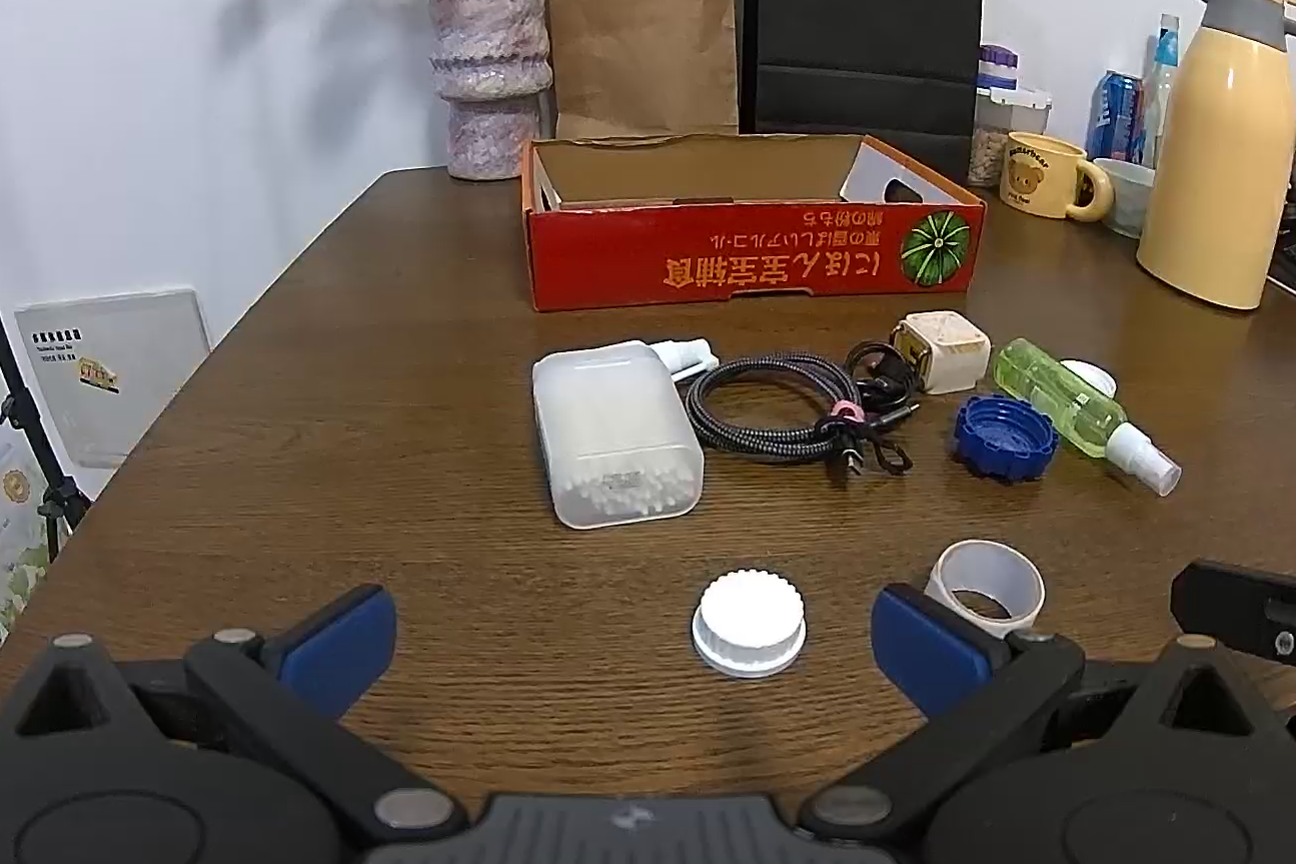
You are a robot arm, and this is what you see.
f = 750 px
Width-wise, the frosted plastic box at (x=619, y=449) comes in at 64 millimeters.
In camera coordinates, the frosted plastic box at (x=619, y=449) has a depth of 305 millimeters.
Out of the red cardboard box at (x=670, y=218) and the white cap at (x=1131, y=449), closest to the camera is the white cap.
